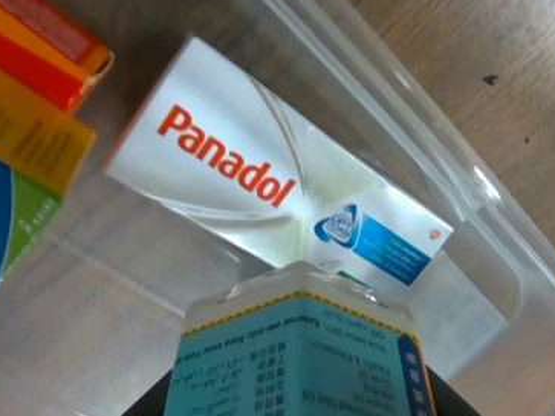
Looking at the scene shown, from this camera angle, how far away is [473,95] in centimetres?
19.9

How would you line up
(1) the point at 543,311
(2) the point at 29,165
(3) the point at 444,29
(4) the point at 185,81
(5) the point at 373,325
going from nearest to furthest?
1. (5) the point at 373,325
2. (2) the point at 29,165
3. (4) the point at 185,81
4. (3) the point at 444,29
5. (1) the point at 543,311

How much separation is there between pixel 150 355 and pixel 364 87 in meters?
0.151

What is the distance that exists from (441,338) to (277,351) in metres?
0.132

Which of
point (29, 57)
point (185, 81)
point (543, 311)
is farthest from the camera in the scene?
point (543, 311)

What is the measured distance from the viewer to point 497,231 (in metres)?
0.231

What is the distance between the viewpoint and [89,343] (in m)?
0.221

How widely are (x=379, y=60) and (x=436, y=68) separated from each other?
0.024 metres

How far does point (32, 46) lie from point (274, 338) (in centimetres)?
10.3

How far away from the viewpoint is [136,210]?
0.650ft

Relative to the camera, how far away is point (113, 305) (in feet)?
0.705

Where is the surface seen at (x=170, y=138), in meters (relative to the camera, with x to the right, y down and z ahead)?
(-0.033, -0.022, 0.158)

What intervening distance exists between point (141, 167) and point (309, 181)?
55 millimetres

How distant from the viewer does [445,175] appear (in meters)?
0.212

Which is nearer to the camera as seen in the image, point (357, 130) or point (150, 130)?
point (150, 130)

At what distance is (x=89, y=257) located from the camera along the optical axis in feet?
0.669

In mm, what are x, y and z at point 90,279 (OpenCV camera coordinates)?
(-77, 29, 208)

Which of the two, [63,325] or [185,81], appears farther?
[63,325]

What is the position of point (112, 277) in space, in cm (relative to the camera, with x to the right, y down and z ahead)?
(-6.8, 2.9, 20.9)

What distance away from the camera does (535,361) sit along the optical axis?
27.7 cm

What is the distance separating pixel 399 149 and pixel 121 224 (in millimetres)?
116

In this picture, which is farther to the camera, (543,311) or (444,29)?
(543,311)

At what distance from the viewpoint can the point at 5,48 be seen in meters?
0.127
